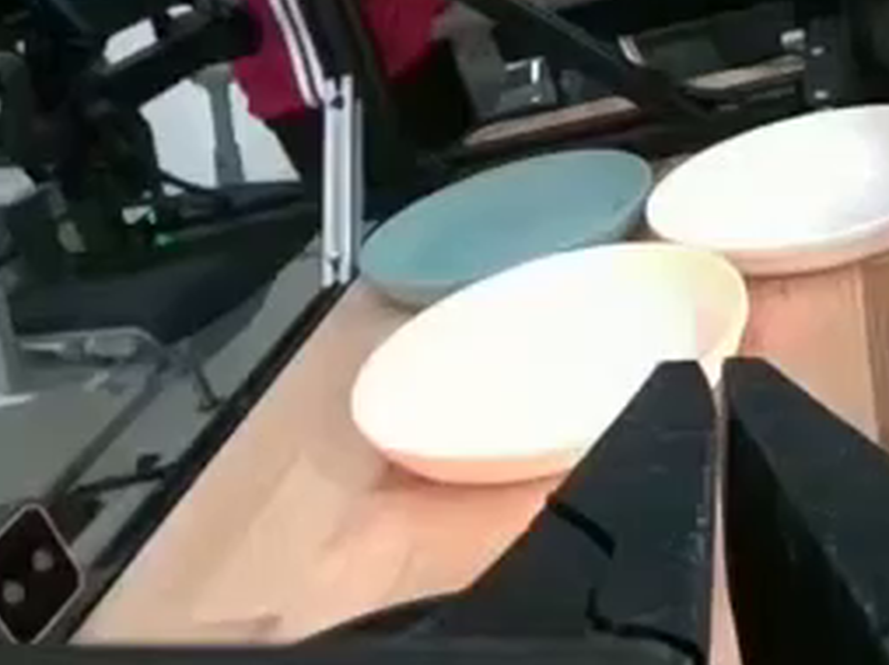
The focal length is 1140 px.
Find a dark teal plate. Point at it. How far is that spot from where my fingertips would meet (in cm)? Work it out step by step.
Where the fingertips would meet: pixel (717, 404), depth ≈ 10.9 cm
Dark teal plate: pixel (558, 204), depth ≈ 72.0 cm
Forward = object depth − fingertip depth = 72.0 − 10.9 = 61.1 cm
Right of the fingertips ≈ -4.2 cm
Down from the fingertips ≈ -2.2 cm
Total distance = √(forward² + right² + down²) = √(61.1² + (-4.2)² + (-2.2)²) = 61.3 cm
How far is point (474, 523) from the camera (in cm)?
43.8
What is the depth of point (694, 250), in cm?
55.8
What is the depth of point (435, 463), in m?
0.456
